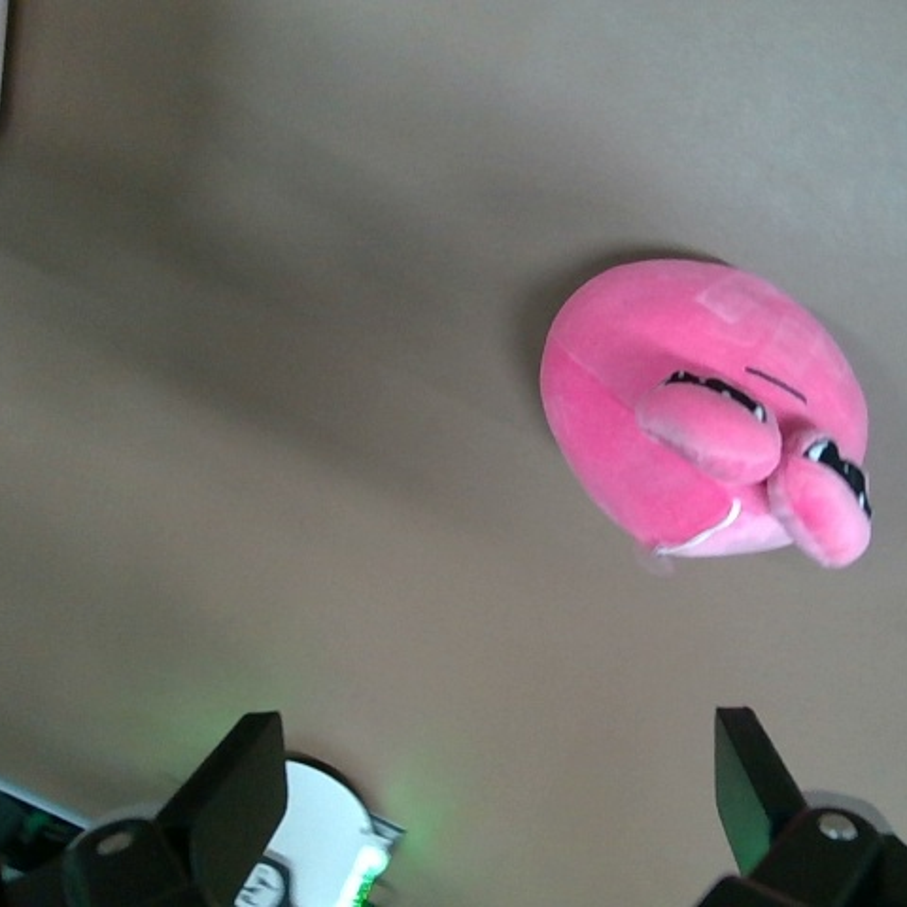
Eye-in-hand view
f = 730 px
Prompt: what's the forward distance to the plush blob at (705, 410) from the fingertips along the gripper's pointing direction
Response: 13.2 centimetres

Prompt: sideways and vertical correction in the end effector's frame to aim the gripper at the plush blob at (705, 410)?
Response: right: 7.4 centimetres, up: 6.3 centimetres

